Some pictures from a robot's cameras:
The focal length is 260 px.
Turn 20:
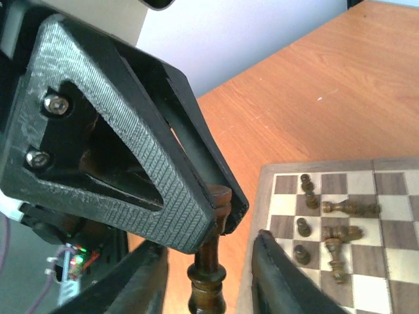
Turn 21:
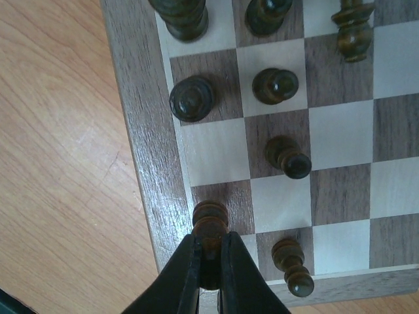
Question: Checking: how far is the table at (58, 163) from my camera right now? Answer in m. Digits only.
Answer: 0.150

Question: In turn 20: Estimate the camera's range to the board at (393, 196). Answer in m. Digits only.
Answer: 0.281

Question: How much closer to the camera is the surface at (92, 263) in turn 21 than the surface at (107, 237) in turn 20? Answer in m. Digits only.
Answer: 0.274

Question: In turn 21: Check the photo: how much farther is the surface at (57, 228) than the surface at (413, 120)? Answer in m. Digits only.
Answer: 0.042

